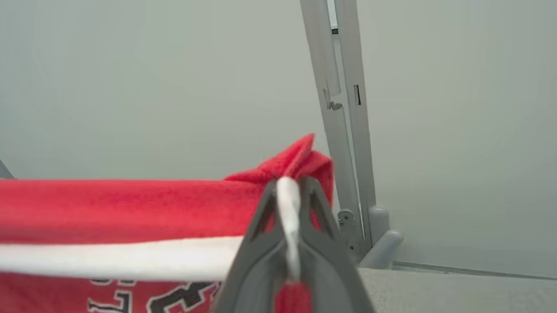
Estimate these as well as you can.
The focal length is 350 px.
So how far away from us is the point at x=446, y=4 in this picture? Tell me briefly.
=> Estimated at 0.454m.
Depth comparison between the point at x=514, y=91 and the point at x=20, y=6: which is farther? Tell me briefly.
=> The point at x=20, y=6, I'd say.
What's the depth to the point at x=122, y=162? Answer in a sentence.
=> The point at x=122, y=162 sits about 0.801m away.
